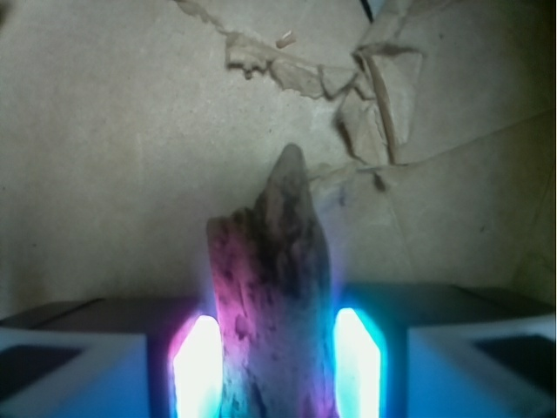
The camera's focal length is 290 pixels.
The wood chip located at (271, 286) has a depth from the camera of 5.9 centimeters.
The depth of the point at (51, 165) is 5.8 centimeters.
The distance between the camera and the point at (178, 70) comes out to 5.7 centimeters.
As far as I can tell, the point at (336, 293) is 6.2 centimeters from the camera.
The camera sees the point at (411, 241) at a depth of 6.2 centimeters.
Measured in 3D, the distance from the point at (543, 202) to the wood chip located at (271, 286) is 6.6 centimeters.
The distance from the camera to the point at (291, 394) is 6.0 centimeters.
